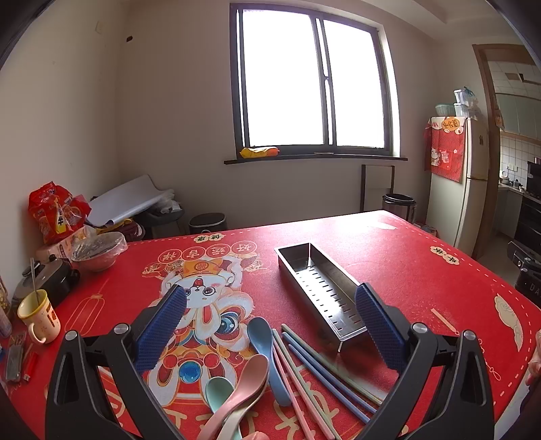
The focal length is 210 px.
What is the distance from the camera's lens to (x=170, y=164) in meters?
1.228

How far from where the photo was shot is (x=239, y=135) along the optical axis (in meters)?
1.323

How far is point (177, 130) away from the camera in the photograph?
1.167m

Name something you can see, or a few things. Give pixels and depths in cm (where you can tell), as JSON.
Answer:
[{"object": "black pot", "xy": [50, 277]}, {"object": "covered pink bowl", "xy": [98, 252], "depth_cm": 43.1}, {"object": "blue spoon", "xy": [266, 355]}, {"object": "red tablecloth", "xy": [405, 270], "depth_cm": 40.1}, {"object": "pink spoon", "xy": [240, 396], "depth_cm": 17.5}, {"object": "yellow mug", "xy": [39, 316]}]

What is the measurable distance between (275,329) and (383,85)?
2116mm

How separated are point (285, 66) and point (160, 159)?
1.143 m

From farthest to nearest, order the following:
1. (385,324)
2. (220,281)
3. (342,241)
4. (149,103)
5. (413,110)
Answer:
(413,110) → (149,103) → (342,241) → (220,281) → (385,324)

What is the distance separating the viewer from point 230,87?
114.6 centimetres

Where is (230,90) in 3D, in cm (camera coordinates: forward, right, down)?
(115.2, -25.6, -89.1)

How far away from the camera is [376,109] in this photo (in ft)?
4.898

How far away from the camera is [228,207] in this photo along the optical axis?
1393mm

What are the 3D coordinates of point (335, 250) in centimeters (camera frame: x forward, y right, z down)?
(52.6, 17.6, 6.7)

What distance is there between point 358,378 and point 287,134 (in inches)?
59.97

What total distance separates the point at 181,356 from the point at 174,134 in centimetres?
130.5

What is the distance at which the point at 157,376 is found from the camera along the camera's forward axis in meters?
0.205

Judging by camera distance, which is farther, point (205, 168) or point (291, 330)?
point (205, 168)

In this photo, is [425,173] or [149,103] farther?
[425,173]

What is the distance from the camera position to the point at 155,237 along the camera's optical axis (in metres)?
1.134
